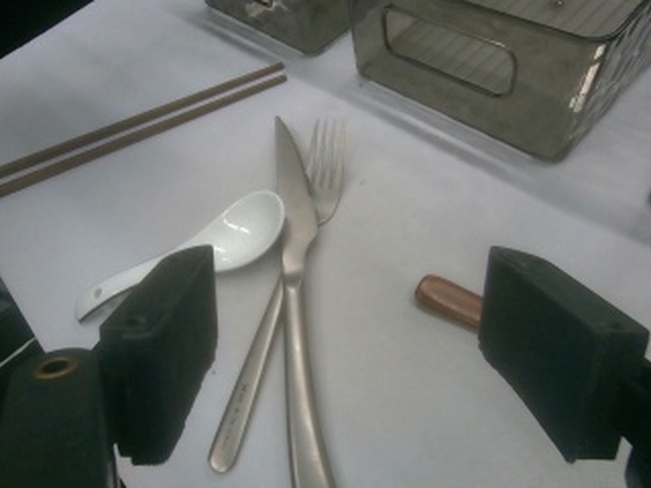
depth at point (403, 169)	26 centimetres
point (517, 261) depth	9 centimetres
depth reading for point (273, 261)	24 centimetres
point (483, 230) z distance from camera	23 centimetres
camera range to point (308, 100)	31 centimetres
